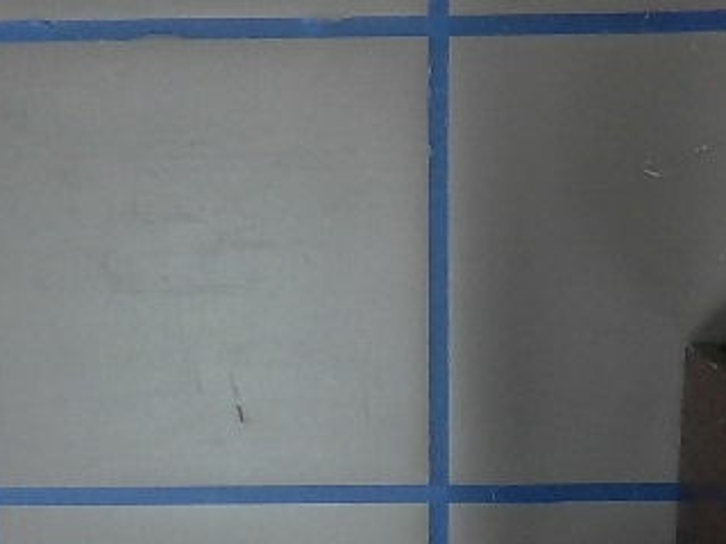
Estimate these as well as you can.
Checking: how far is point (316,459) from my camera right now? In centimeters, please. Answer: around 54.7 centimeters
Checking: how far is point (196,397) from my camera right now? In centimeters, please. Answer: around 54.7 centimeters
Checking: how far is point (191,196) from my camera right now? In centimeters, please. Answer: around 53.3 centimeters
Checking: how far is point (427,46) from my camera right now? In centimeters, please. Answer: around 51.6 centimeters
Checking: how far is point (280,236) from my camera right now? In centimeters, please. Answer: around 53.3 centimeters
